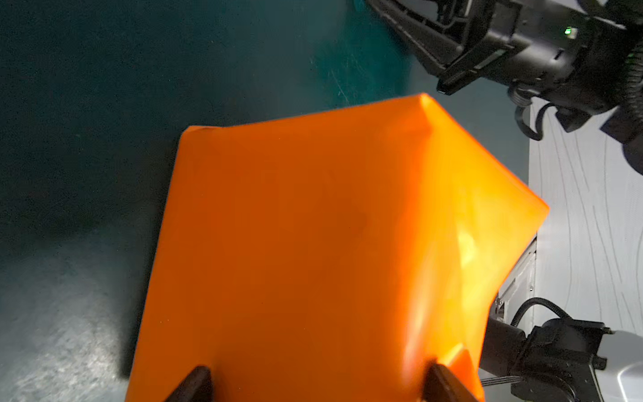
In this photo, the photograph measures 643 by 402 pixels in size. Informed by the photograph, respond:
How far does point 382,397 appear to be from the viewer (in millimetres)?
72

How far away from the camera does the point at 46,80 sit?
4.85 inches

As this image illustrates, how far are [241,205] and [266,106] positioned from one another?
95 millimetres

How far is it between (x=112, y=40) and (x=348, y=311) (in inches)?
5.87

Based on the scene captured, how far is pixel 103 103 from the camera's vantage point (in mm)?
136

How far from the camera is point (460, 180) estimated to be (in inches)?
3.29

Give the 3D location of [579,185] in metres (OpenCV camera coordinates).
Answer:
(0.439, -0.024, 0.519)

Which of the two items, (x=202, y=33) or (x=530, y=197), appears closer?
(x=530, y=197)

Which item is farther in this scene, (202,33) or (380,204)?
(202,33)

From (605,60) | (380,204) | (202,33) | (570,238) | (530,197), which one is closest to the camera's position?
(380,204)

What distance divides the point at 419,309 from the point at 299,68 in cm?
17.0

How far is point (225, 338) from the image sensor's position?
0.099m

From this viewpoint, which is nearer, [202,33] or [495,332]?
[202,33]

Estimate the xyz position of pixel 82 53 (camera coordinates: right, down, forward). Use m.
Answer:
(-0.102, -0.058, 0.130)

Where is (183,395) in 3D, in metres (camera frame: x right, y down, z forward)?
(-0.037, 0.048, 0.077)

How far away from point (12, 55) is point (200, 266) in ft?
0.341

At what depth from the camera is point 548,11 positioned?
20.7 centimetres

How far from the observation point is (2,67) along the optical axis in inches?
4.54

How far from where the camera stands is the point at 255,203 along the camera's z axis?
10.6cm

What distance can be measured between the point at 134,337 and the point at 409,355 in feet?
0.471

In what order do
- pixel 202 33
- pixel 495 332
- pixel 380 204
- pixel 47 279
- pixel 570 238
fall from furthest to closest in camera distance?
1. pixel 570 238
2. pixel 495 332
3. pixel 202 33
4. pixel 47 279
5. pixel 380 204

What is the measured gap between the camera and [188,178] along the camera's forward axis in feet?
0.461

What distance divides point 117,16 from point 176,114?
0.043 meters
